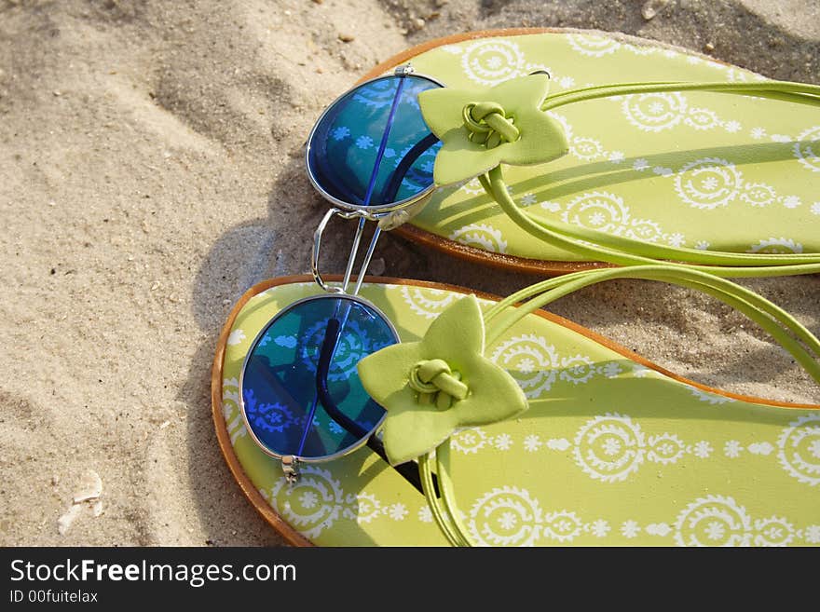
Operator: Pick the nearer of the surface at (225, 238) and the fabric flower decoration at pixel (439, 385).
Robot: The nearer to the camera, of the surface at (225, 238) and the fabric flower decoration at pixel (439, 385), is the fabric flower decoration at pixel (439, 385).
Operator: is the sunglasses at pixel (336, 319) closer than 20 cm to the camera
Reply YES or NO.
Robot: NO.
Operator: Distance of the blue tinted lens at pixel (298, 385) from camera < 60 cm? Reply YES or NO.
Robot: YES.
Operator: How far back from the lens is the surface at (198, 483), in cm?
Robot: The distance from the camera to the surface at (198, 483) comes out to 41.1 cm.
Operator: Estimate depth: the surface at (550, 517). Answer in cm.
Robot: Along the camera's viewing axis, the surface at (550, 517) is 39.7 cm out.
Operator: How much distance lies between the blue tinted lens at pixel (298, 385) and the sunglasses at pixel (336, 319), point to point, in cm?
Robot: The segment joining the blue tinted lens at pixel (298, 385) and the sunglasses at pixel (336, 319) has a length of 2.4 cm.
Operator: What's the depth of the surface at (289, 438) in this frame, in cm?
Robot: The surface at (289, 438) is at a depth of 40.1 cm.
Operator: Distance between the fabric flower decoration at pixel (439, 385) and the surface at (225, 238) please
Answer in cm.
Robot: The 3D distance between the fabric flower decoration at pixel (439, 385) and the surface at (225, 238) comes to 12.1 cm.
